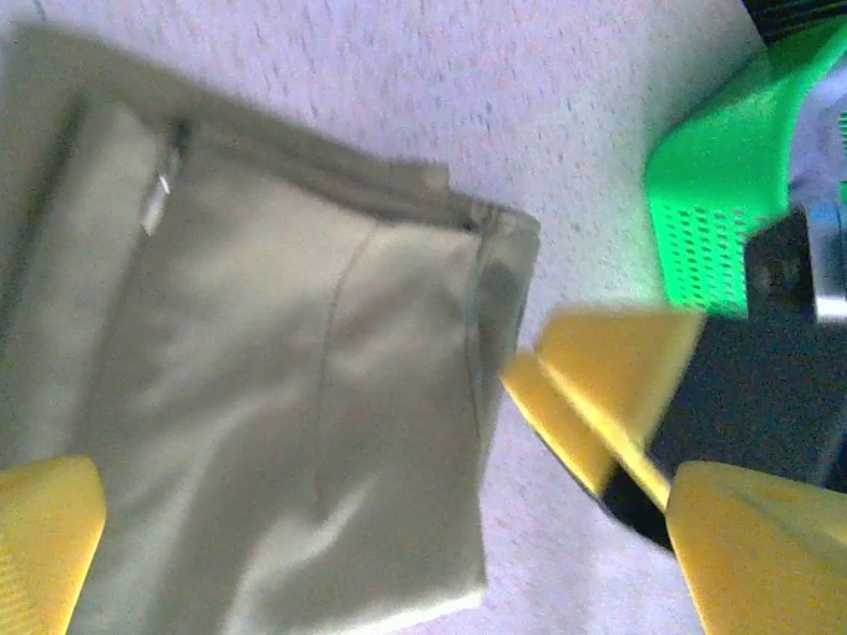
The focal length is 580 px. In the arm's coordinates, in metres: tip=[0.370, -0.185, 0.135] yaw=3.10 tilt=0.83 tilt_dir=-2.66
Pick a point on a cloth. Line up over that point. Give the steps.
Cloth: pixel (272, 365)
Where the gripper would land: (132, 366)
Offset right in the image ≈ 0.048 m
Offset up in the image ≈ -0.007 m
Image right, in the arm's axes = (cos(yaw), sin(yaw)) = (cos(3.10), sin(3.10)) = (-0.999, 0.042)
Image up, in the arm's axes = (-sin(yaw), cos(yaw)) = (-0.042, -0.999)
Move = offset right * image right + offset up * image up = 0.048 * (-0.999, 0.042) + (-0.007) * (-0.042, -0.999) = (-0.048, 0.009) m
Goal = tip + move = (0.370, -0.185) + (-0.048, 0.009) = (0.322, -0.176) m
Length of the move = sqrt((-0.048)^2 + 0.009^2) = 0.049 m
Lined up before moving (within 0.02 m)? 0.049 >= 0.02, so no
